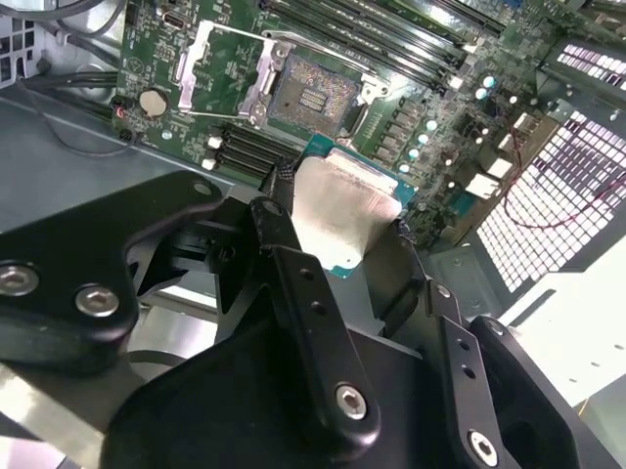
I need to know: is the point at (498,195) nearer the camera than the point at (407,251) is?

no

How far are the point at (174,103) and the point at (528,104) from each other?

~27.2 cm

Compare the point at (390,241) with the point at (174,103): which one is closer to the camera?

the point at (390,241)

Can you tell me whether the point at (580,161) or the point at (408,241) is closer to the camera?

the point at (408,241)

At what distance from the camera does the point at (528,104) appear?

~29.2 cm

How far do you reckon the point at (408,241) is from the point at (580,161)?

~17.9 cm

